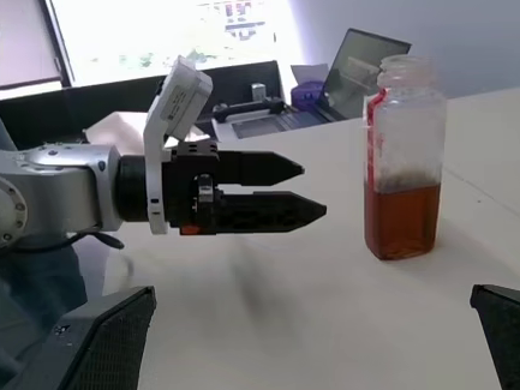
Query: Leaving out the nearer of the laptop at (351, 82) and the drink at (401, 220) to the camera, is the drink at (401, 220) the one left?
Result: no
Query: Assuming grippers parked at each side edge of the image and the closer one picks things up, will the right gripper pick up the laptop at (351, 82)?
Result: yes
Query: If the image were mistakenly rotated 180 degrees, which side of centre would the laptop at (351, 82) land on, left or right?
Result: left
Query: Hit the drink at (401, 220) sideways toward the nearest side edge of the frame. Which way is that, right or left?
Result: right
